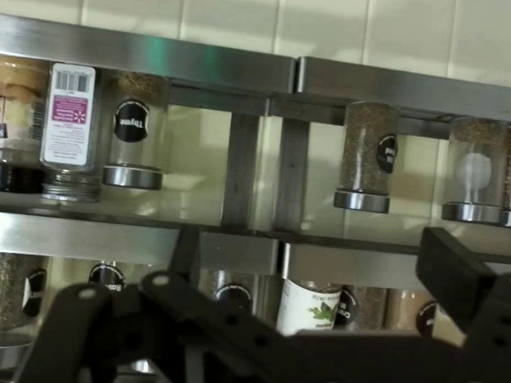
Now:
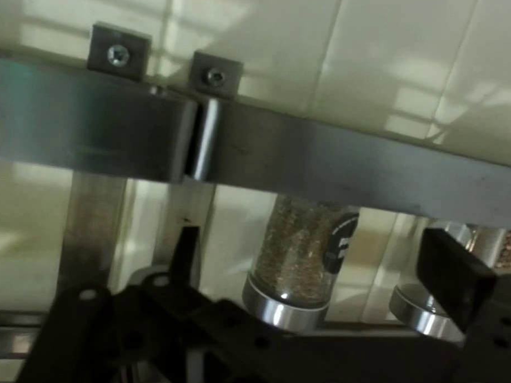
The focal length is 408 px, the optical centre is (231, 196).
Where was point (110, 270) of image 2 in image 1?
[251, 198]
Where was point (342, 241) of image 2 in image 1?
[387, 149]
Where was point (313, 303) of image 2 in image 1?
[378, 193]
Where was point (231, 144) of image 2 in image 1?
[312, 75]
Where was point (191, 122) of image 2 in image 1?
[294, 67]
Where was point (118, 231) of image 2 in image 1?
[254, 174]
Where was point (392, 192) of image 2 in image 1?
[399, 95]
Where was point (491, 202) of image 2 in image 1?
[463, 100]
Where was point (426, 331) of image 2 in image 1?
[468, 219]
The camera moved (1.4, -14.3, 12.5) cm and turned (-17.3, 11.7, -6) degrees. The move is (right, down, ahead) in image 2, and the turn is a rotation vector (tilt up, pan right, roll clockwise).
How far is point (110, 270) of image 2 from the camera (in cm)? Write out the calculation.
Match in image 1: (251, 198)
Lens distortion: small
Corrected for the turn = (251, 198) rotated by (17.3, -11.7, 6) degrees = (172, 68)
Parallax in y = 68 − 270 = -202 px
Pixels from centre = 68 − 196 = -128 px
Depth = (focal length × move down − pixels from centre × move ahead) ÷ parallax = (408 × (-14.3) − (-128) × 12.5) ÷ (-202) = (-5834.4 − (-1600)) ÷ (-202) = -4234.4 ÷ (-202) = 21.0 cm
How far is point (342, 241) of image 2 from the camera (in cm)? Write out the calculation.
Match in image 1: (387, 149)
Lens distortion: small
Corrected for the turn = (387, 149) rotated by (17.3, -11.7, 6) degrees = (316, 35)
Parallax in y = 35 − 241 = -206 px
Pixels from centre = 35 − 196 = -161 px
Depth = (focal length × move down − pixels from centre × move ahead) ÷ parallax = (408 × (-14.3) − (-161) × 12.5) ÷ (-206) = (-5834.4 − (-2012.5)) ÷ (-206) = -3821.9 ÷ (-206) = 18.6 cm
